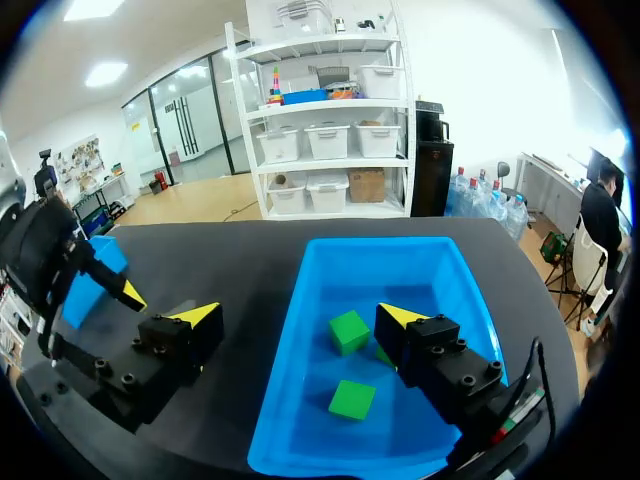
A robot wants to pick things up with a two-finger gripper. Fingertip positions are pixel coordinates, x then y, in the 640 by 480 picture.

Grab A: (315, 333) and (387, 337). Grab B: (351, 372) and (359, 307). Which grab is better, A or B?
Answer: B

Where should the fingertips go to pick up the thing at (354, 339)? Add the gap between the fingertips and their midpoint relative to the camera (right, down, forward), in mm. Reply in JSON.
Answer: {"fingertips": [[348, 307], [354, 369]], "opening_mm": 74, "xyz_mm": [45, 104, 192]}

